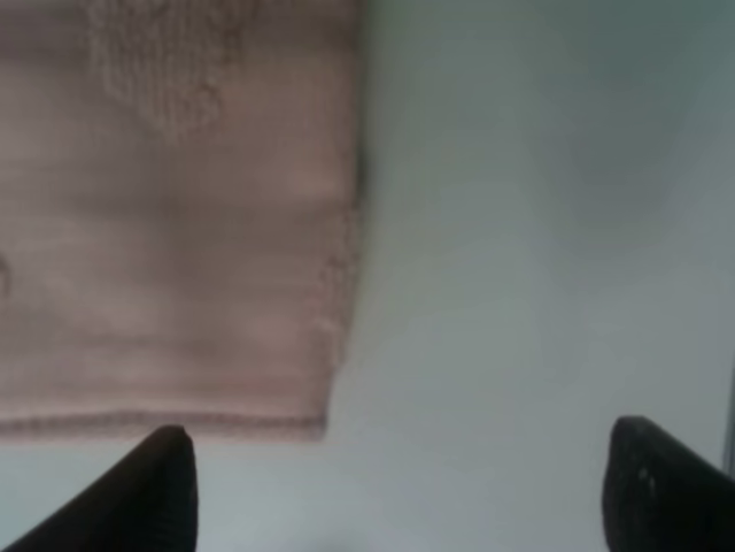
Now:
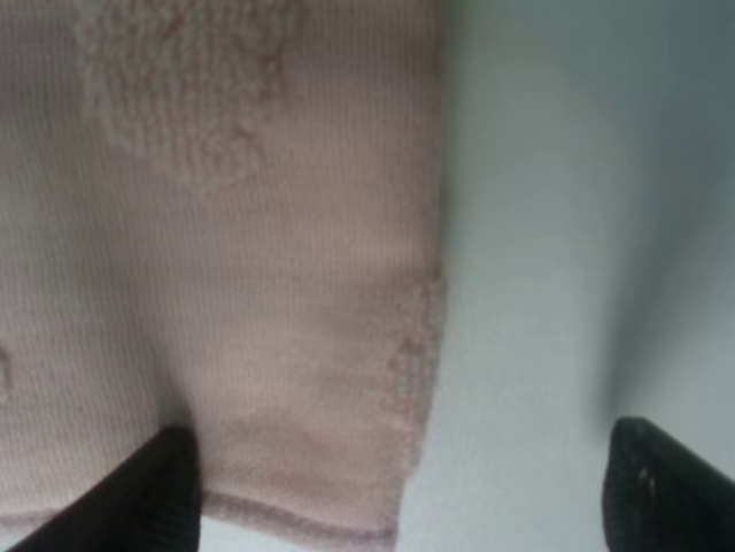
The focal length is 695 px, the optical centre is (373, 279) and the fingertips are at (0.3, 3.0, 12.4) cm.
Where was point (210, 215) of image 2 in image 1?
[180, 151]
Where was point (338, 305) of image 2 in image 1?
[278, 230]
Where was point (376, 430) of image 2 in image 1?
[309, 333]
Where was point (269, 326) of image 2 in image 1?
[223, 248]
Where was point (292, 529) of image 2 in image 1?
[241, 427]
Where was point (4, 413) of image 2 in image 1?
[1, 320]
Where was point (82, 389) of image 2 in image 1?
[67, 301]
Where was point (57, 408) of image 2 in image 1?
[47, 318]
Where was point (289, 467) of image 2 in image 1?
[237, 372]
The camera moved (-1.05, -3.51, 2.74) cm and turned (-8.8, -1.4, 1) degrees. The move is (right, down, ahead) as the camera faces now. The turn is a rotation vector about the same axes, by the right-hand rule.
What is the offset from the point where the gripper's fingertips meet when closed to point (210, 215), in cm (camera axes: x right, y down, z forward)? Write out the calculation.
Match in image 1: (180, 151)
Lens distortion: small
With the camera's turn undone = (180, 151) rotated by (8.8, 1.4, -1) degrees = (187, 41)
Parallax in y = 41 − 215 = -174 px
Pixels from centre = 41 − 279 = -238 px
Depth = (focal length × move down − pixels from centre × move ahead) / parallax = (695 × (-3.51) − (-238) × 2.74) / (-174) = (-2439.45 − (-652.12)) / (-174) = -1787.33 / (-174) = 10.3 cm
Right of the camera = (x − centre x) × depth / focal length = (210 − 373) × 10.3 / 695 = -2.4 cm
Down from the camera = (y − centre y) × depth / focal length = (215 − 279) × 10.3 / 695 = -0.9 cm
From the fingertips = (right, down, depth) − fingertips = (-2.4, -0.9, 10.3) − (0.3, 3.0, 12.4) = (-2.7, -3.9, -2.1) cm
Is that point where the fingertips would close? no
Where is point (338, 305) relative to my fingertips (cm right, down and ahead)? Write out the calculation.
Match in image 1: (278, 230)
Lens distortion: small
With the camera's turn undone = (278, 230) rotated by (8.8, 1.4, -1) degrees = (292, 123)
Parallax in y = 123 − 305 = -182 px
Pixels from centre = 123 − 279 = -156 px
Depth = (focal length × move down − pixels from centre × move ahead) / parallax = (695 × (-3.51) − (-156) × 2.74) / (-182) = (-2439.45 − (-427.44)) / (-182) = -2012.01 / (-182) = 11.1 cm
Right of the camera = (x − centre x) × depth / focal length = (338 − 373) × 11.1 / 695 = -0.6 cm
Down from the camera = (y − centre y) × depth / focal length = (305 − 279) × 11.1 / 695 = 0.4 cm
From the fingertips = (right, down, depth) − fingertips = (-0.6, 0.4, 11.1) − (0.3, 3.0, 12.4) = (-0.9, -2.6, -1.3) cm
Is that point where the fingertips would close? no
